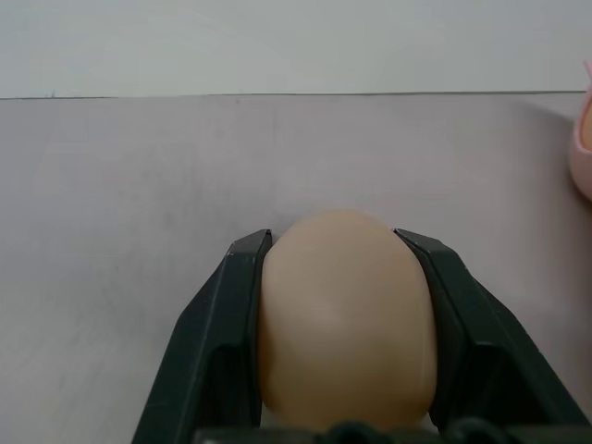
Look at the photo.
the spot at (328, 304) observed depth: 6.5 cm
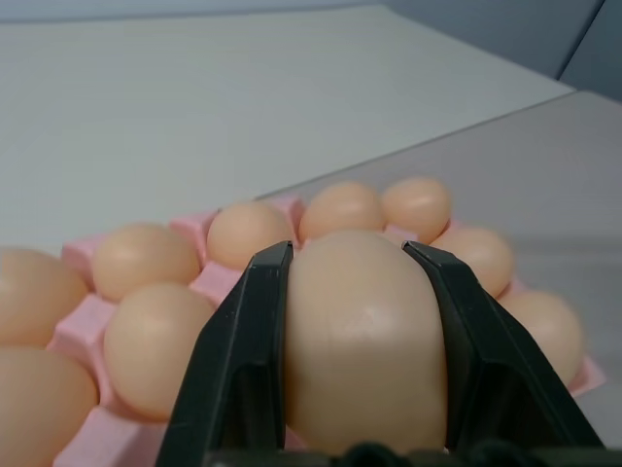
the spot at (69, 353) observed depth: 12.3 cm
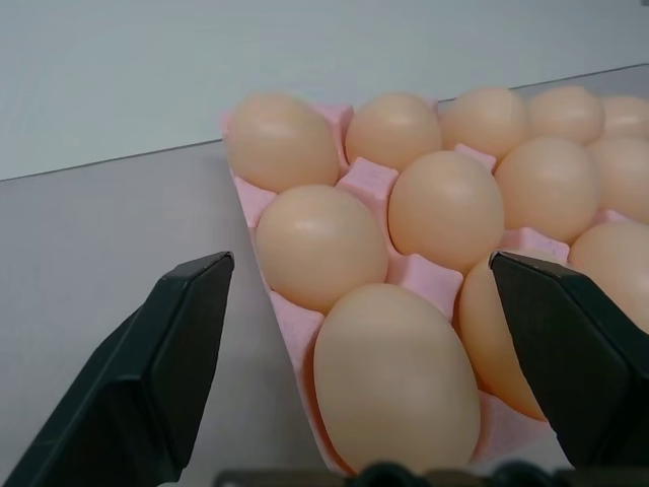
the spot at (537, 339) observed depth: 8.2 cm
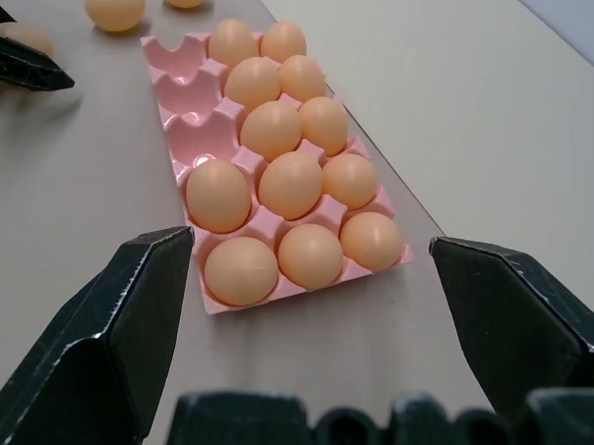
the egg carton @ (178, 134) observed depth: 25.9 cm
